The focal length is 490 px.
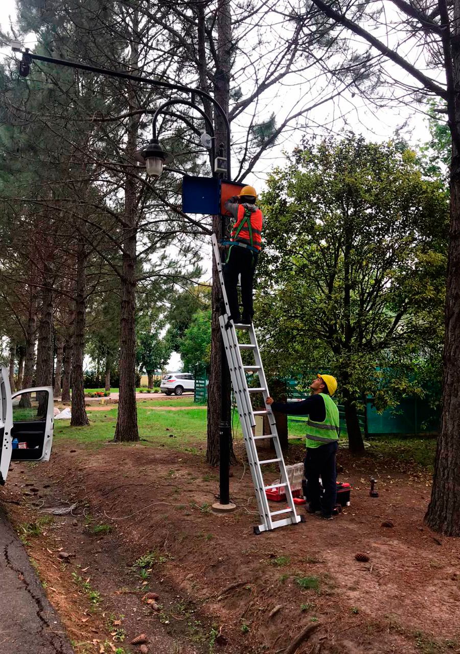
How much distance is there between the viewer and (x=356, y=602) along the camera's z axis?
398cm

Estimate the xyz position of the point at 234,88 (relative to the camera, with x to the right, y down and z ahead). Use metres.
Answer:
(0.10, -4.72, 9.73)

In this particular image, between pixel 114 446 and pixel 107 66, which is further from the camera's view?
pixel 114 446

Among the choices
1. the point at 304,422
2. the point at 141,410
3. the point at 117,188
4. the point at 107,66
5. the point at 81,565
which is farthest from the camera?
the point at 141,410

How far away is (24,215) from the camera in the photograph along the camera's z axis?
11.8 meters

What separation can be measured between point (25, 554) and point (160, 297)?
12.6m

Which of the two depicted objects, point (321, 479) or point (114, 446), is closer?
point (321, 479)

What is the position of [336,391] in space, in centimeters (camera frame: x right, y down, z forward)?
(209, 127, 967)

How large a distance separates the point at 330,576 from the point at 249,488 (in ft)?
11.7

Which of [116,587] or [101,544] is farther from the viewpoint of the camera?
[101,544]

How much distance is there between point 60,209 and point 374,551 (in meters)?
8.36

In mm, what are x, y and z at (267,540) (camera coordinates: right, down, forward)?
(412, 2347, 5402)

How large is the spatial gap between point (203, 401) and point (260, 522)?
21352mm

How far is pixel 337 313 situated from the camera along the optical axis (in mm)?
9906

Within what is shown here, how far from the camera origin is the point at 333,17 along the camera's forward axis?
218 inches

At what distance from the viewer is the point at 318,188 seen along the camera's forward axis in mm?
9938

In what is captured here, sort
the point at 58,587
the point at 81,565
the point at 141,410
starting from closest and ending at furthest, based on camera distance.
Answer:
the point at 58,587
the point at 81,565
the point at 141,410

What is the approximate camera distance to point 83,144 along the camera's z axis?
9609 mm

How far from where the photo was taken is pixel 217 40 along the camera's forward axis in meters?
9.29

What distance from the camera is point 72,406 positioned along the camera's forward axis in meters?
16.9

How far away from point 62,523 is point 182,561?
266 cm

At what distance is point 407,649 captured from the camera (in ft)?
11.2

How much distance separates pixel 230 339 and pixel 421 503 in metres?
3.84
